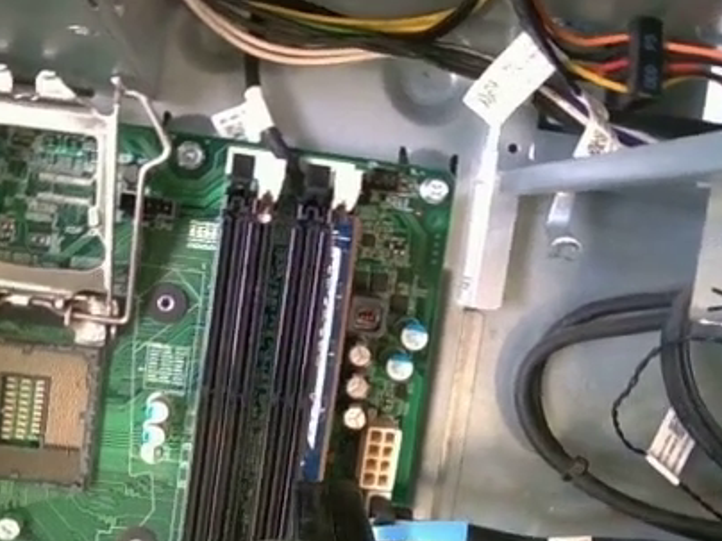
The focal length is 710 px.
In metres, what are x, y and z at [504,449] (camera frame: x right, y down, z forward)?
(0.047, 0.060, 0.241)

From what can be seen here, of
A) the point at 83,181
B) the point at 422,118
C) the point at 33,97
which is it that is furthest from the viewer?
the point at 422,118

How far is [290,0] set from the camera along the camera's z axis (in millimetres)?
200

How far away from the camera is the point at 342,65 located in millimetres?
217

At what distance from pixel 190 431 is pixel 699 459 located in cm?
16.8

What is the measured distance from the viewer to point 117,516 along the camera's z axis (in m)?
0.204

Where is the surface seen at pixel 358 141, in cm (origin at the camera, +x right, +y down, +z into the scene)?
(-0.1, -3.9, 22.0)

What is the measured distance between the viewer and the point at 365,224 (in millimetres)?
212

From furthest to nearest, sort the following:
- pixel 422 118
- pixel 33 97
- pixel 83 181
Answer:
1. pixel 422 118
2. pixel 83 181
3. pixel 33 97

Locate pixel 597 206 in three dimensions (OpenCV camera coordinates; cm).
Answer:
(7.6, -2.1, 23.9)

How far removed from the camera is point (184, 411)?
206mm

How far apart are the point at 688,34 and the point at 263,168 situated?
12.6cm

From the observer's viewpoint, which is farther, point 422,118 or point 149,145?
point 422,118

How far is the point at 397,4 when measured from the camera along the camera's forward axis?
8.61 inches

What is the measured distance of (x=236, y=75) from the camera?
0.692 ft

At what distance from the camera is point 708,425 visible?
0.211m

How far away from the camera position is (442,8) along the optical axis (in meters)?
0.221

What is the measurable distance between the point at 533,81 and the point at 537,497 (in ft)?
0.455

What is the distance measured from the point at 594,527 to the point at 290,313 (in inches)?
5.24

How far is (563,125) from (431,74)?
0.140 ft

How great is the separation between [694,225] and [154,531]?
198 mm
